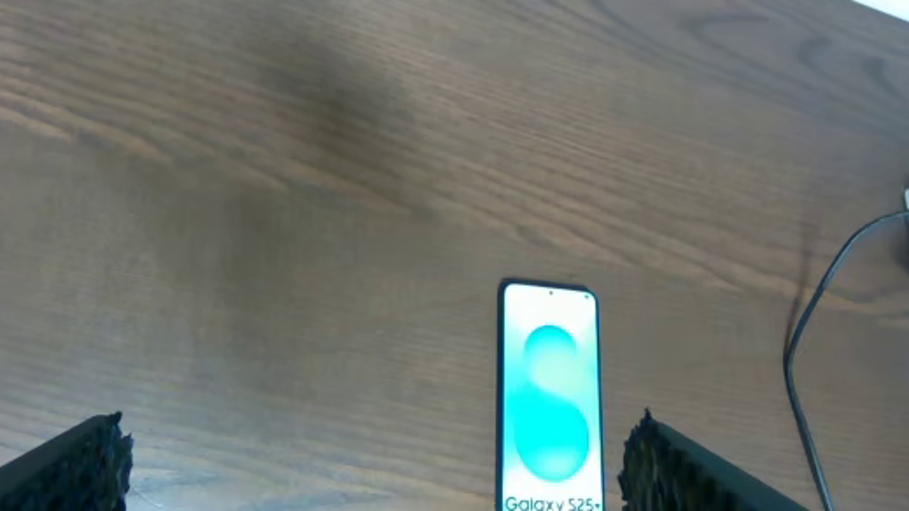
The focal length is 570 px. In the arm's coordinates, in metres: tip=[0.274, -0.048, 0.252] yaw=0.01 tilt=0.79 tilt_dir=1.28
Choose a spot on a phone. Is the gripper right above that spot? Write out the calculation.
Phone: pixel (549, 391)
Going straight down, the gripper lands at: (252, 424)
Offset right in the picture ≈ 0.194 m
Offset up in the picture ≈ 0.022 m
Picture right, in the arm's axes = (cos(yaw), sin(yaw)) = (cos(0.01), sin(0.01)) = (1.000, 0.010)
Picture up, in the arm's axes = (-sin(yaw), cos(yaw)) = (-0.010, 1.000)
Move = offset right × picture right + offset up × picture up = 0.194 × (1.000, 0.010) + 0.022 × (-0.010, 1.000) = (0.194, 0.024) m
Target = tip + move = (0.274, -0.048) + (0.194, 0.024) = (0.468, -0.024) m
Distance to move = √(0.194² + 0.024²) = 0.195 m
Lined up (within 0.02 m)? 0.195 ≥ 0.02, so no
